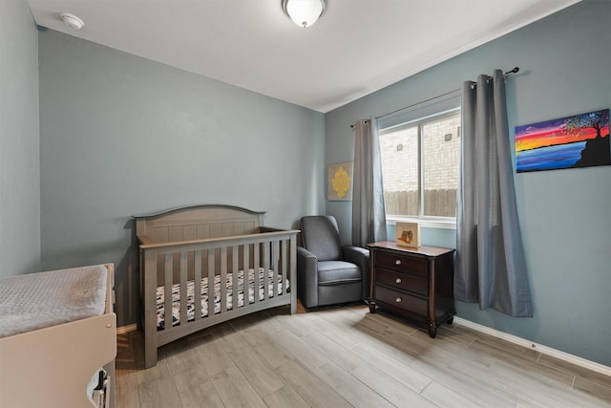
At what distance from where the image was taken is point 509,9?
1.66m

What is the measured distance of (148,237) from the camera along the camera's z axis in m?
2.14

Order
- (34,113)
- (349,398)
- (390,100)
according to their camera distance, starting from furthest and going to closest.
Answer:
(390,100), (34,113), (349,398)

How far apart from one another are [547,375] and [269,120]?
130 inches

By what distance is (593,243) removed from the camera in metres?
1.58

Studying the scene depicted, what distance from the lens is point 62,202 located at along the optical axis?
1851 mm

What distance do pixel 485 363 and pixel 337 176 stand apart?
2.43 meters

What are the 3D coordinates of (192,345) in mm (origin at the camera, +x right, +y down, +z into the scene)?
(-888, 1108, 1866)

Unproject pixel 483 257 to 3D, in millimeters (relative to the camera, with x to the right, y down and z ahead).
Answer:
(1430, 430, 1911)

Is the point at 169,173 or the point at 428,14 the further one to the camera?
the point at 169,173

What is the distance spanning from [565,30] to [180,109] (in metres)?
3.16

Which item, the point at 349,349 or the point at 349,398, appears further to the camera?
the point at 349,349

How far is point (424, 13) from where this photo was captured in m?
1.69

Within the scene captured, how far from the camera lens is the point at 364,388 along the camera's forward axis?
143 cm

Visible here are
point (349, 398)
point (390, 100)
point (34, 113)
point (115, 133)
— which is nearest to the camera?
point (349, 398)

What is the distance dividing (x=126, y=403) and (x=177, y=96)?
2.43 m

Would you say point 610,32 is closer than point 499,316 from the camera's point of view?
Yes

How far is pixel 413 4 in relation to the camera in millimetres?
1610

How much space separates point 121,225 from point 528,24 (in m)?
3.65

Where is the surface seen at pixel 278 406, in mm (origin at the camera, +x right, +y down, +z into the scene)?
(-149, 1106, 1300)

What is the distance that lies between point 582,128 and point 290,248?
7.74ft

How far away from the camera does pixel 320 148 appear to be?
3.57 metres

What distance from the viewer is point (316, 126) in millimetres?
3527
